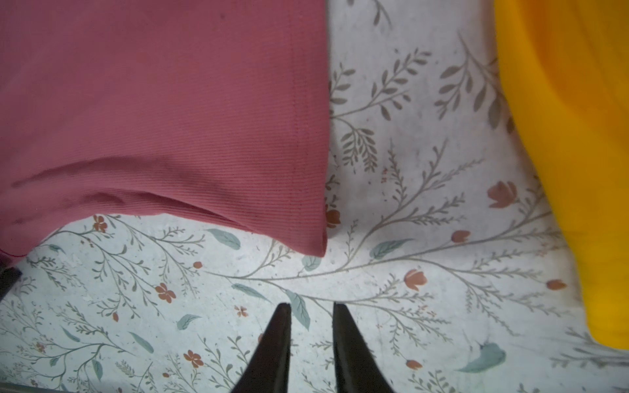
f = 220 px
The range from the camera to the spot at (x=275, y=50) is 4.0 inches.
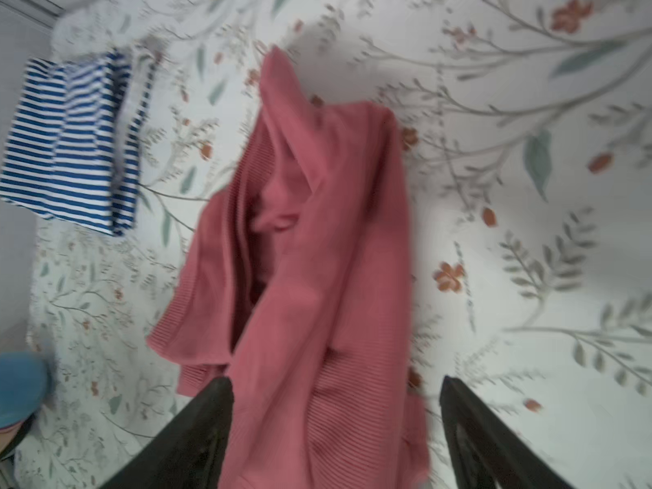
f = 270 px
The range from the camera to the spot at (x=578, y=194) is 5.0 inches.
